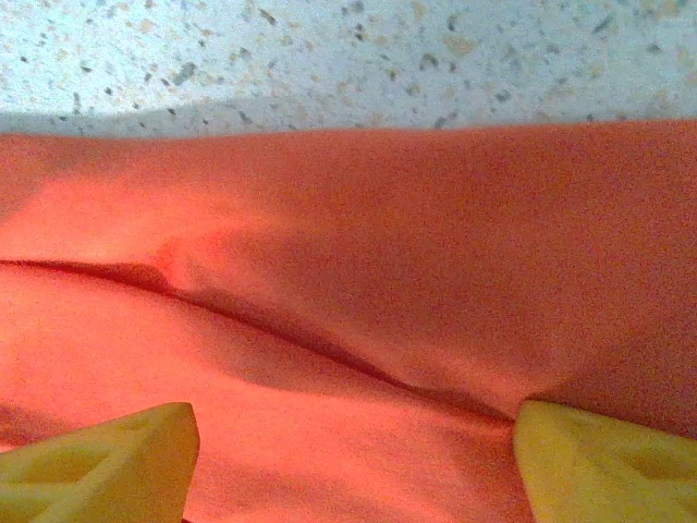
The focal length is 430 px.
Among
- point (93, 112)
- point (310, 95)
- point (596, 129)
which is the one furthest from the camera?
point (93, 112)

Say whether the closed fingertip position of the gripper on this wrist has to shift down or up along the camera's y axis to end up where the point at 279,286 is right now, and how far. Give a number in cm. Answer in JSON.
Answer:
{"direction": "up", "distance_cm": 3.0}

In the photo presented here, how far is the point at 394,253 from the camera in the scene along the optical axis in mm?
91

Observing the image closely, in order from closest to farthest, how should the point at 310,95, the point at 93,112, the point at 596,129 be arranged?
the point at 596,129, the point at 310,95, the point at 93,112

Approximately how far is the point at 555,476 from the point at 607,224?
4.7 centimetres

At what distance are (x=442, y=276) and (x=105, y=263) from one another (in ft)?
0.308

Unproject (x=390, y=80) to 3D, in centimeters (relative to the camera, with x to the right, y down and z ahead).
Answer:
(0.8, -3.9, 8.9)

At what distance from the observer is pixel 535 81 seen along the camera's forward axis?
3.15 inches

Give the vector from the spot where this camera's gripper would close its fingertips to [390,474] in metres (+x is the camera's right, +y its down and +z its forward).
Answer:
(0.008, 0.016, 0.010)

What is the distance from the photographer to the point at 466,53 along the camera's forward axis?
0.272ft

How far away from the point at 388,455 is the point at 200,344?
5.5 cm

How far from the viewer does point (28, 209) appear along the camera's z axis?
0.405 feet

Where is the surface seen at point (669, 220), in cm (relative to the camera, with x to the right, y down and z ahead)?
(5.5, -0.8, 7.3)

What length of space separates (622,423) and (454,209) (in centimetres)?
5.0

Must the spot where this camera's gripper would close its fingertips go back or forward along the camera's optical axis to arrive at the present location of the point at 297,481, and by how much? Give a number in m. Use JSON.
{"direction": "forward", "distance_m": 0.021}

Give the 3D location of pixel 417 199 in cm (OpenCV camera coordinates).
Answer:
(1.4, -1.3, 8.7)

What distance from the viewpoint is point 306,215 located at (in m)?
0.096

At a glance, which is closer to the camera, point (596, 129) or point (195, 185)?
point (596, 129)

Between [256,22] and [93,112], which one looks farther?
[93,112]

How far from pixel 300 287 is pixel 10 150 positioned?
0.099 meters

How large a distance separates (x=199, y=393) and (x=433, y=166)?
0.283 feet

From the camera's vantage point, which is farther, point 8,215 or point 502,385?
point 8,215

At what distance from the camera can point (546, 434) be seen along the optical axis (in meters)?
0.080

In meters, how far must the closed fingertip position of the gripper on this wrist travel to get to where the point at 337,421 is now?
0.013

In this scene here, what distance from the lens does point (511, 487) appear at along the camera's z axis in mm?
94

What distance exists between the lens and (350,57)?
0.091m

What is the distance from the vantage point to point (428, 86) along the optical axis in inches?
3.41
